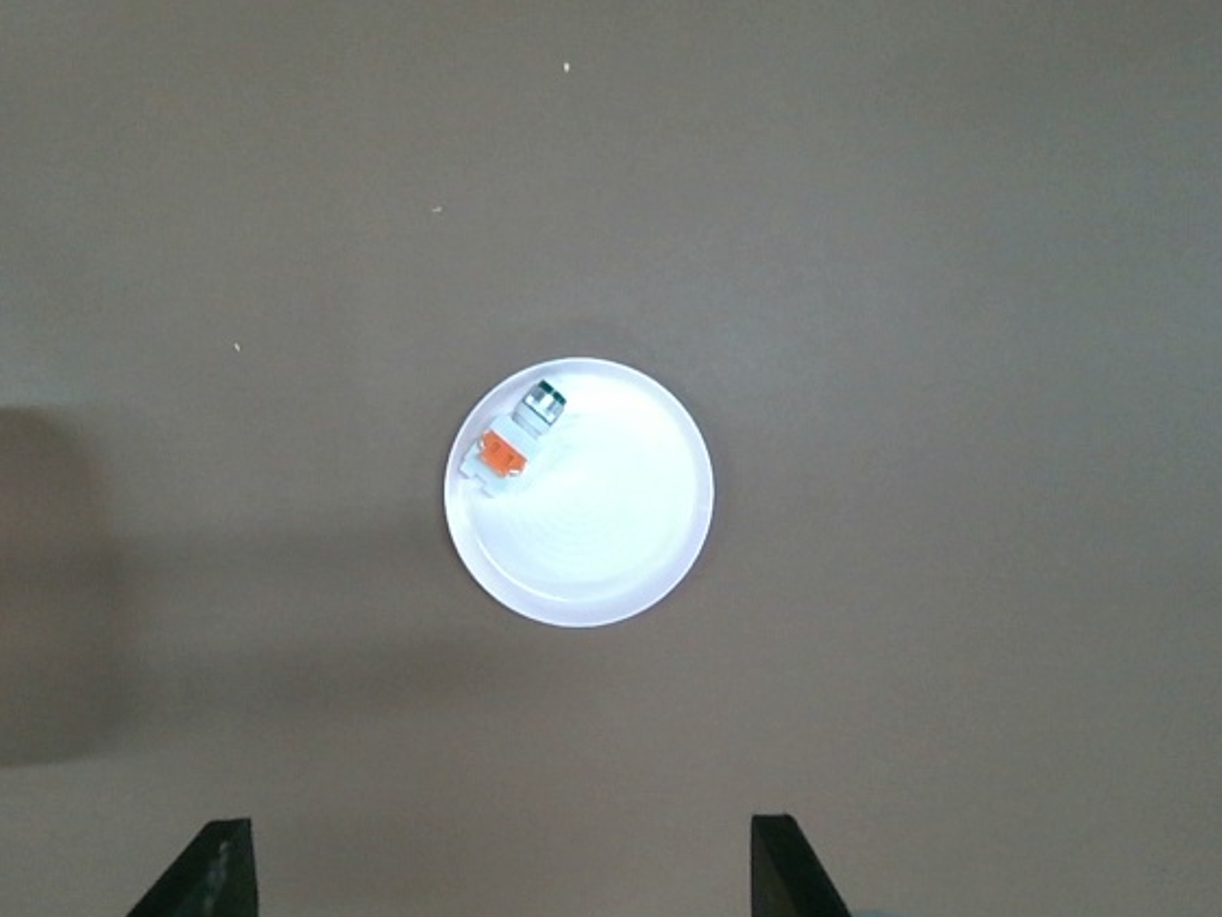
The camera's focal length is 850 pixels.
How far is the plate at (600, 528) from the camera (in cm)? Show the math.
Actual size ≈ 18.5 cm
Opposite edges: (445, 493), (713, 493)
Size in the image = 713 - 445 = 268 px
Depth = focal length * actual size / size in the image = 850 * 18.5 / 268 = 58.7 cm
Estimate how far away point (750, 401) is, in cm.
59.1
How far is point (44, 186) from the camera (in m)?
0.568
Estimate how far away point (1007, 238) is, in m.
0.580
